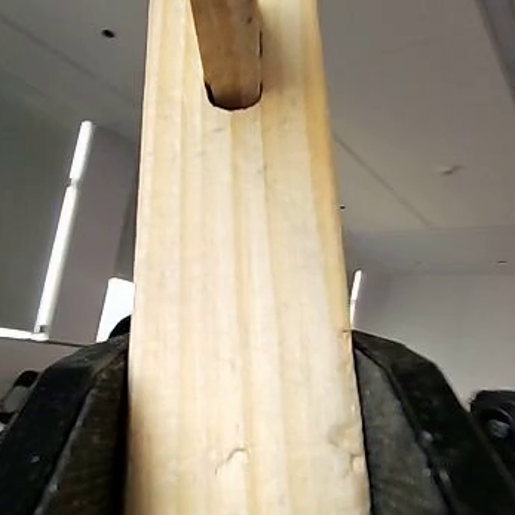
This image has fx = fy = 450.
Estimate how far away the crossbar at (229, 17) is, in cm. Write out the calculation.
Real size ~ 1.2 cm
Edges: (193, 21), (260, 14)
Size in the image = sqrt((260 - 193)**2 + (21 - 14)**2) = 67 px
Depth = focal length * real size / size in the image = 450 * 1.2 / 67 = 8.1 cm
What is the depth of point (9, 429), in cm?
6.2
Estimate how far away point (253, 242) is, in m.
0.086
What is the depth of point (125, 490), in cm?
7.5
